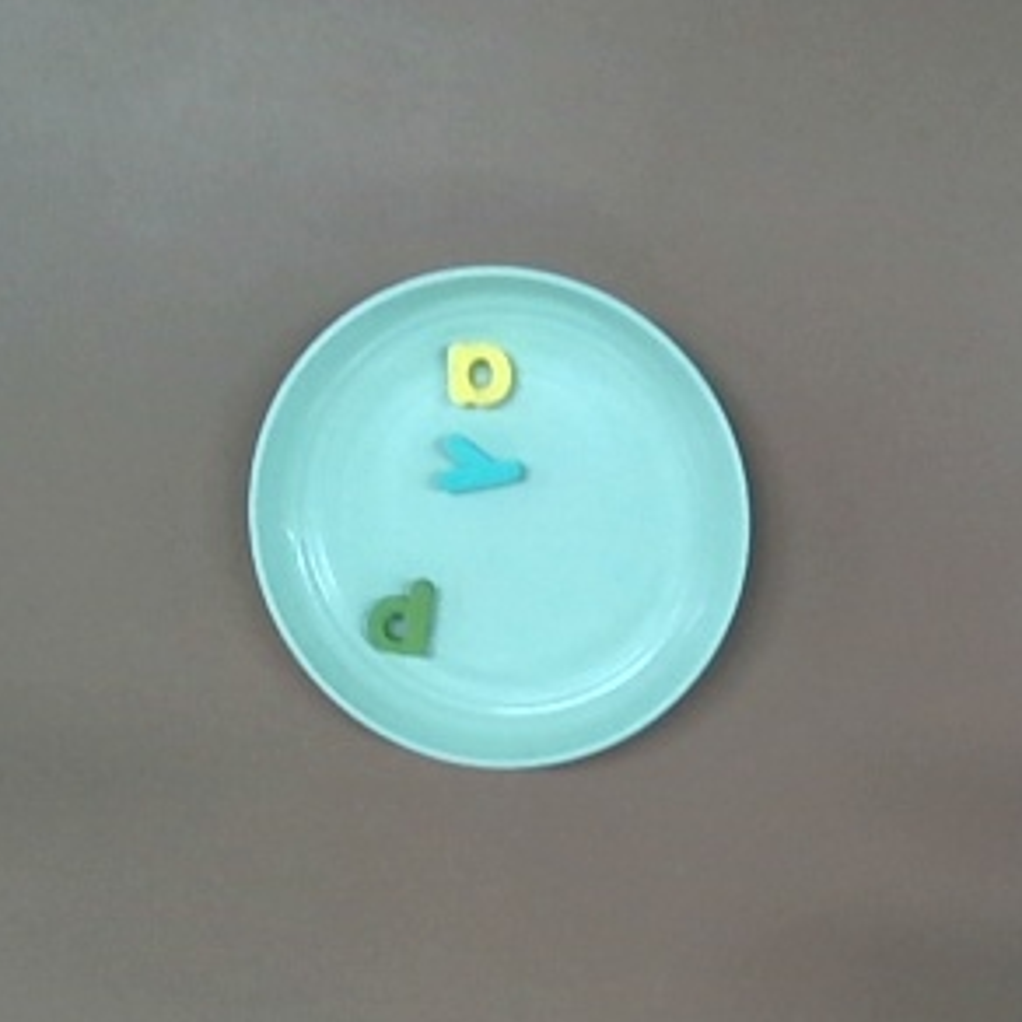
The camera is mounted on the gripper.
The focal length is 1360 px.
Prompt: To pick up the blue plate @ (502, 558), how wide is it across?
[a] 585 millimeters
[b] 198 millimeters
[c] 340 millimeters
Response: b

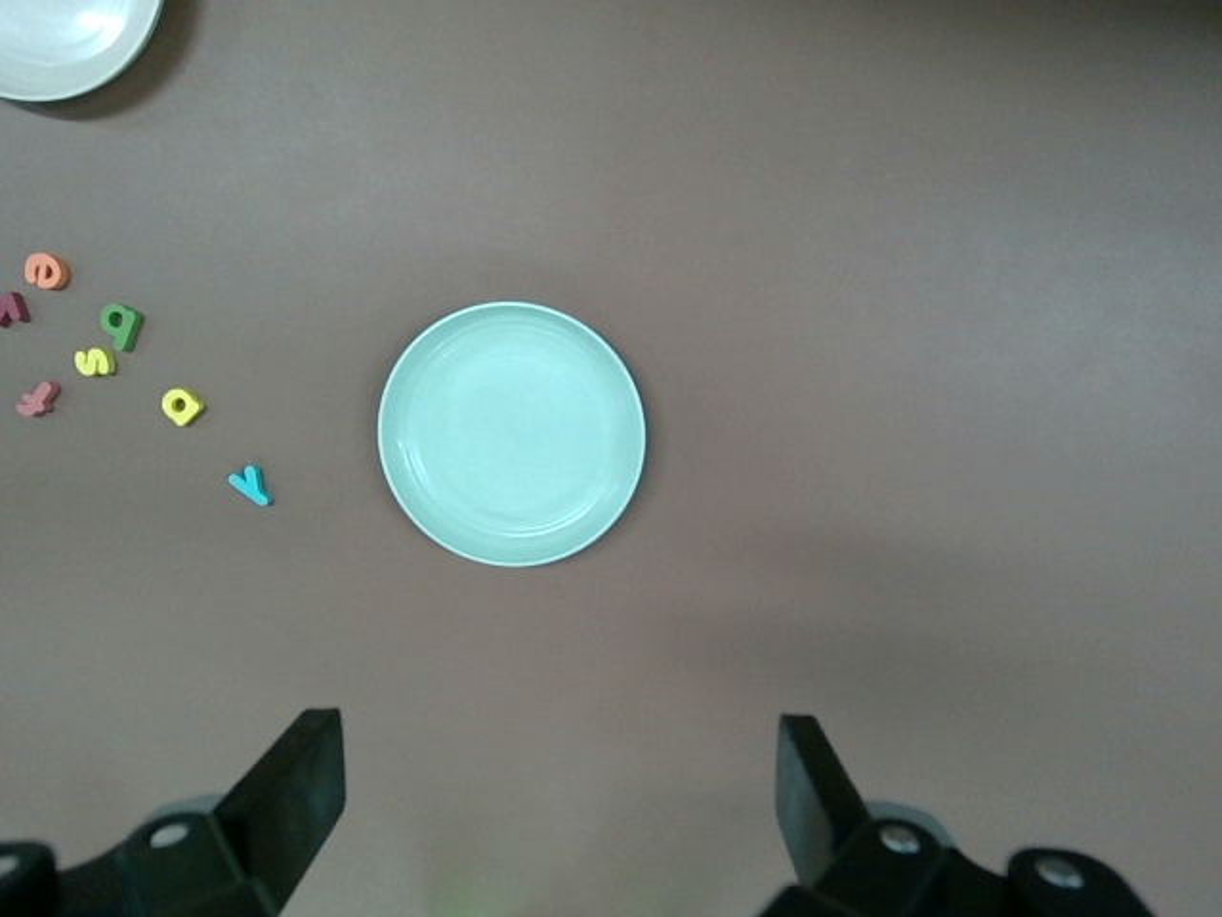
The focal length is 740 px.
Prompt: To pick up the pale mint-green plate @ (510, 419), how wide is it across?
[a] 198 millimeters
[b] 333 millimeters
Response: a

